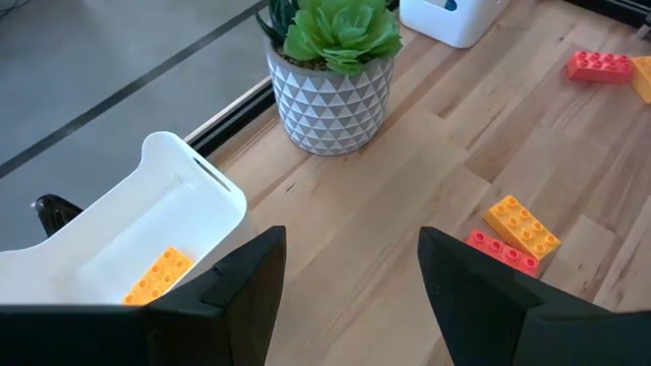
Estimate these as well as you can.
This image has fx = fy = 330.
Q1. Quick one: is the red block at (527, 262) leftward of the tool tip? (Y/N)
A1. N.

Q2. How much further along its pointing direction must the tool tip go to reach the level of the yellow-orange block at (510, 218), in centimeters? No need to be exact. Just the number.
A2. 20

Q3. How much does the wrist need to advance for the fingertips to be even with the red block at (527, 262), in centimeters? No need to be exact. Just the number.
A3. 16

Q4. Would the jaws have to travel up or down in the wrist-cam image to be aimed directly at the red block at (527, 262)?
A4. down

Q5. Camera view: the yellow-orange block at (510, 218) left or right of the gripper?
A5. right

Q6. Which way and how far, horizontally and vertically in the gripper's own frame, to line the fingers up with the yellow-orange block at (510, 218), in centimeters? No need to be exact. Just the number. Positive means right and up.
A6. 17, -8

